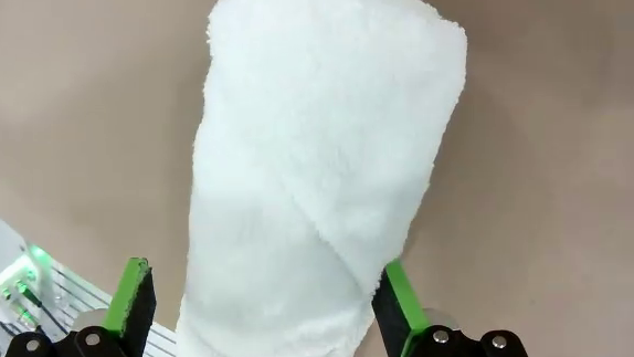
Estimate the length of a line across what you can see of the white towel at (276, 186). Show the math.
True size ≈ 7.3 cm
Edge pixels: (194, 177), (419, 203)
Apparent size = √((419 - 194)² + (203 - 177)²) = 226 px
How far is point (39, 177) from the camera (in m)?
0.277
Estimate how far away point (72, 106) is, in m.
0.237
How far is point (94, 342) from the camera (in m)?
0.089
